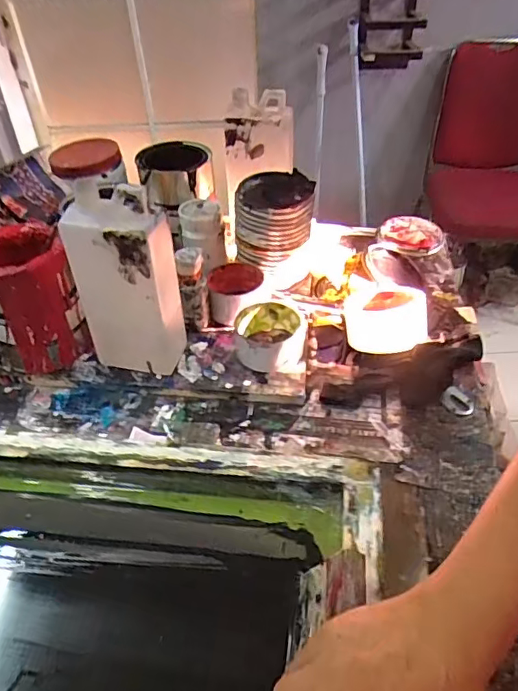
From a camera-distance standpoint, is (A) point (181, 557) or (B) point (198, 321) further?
(B) point (198, 321)

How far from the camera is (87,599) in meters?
0.444

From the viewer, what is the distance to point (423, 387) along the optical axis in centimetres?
61.5

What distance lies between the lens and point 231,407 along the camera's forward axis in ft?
1.943

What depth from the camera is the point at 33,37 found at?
1.797 metres

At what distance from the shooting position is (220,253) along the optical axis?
741 mm

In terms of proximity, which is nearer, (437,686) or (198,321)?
(437,686)

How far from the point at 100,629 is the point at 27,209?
1.583 feet

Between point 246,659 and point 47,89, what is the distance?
2136mm

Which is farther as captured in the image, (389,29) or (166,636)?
(389,29)

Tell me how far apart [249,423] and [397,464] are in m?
0.163

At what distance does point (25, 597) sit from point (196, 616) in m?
0.146

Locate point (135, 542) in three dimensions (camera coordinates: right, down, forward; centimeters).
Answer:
(-11.4, 18.0, 48.0)

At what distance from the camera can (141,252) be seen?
0.500m

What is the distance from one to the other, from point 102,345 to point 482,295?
1.696m

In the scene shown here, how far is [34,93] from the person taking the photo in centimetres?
196.4

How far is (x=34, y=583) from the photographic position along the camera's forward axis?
45.4cm

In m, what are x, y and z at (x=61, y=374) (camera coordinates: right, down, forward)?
(-0.237, 0.034, 0.626)

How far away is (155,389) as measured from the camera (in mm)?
609

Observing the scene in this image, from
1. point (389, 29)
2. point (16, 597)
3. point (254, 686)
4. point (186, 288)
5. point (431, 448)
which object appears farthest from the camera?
point (389, 29)

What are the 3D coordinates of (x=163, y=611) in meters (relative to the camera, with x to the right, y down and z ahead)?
(-0.080, 0.224, 0.441)

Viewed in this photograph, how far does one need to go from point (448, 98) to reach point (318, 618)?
183.6cm

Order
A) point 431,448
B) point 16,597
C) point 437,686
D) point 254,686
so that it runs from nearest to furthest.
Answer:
point 437,686
point 254,686
point 16,597
point 431,448
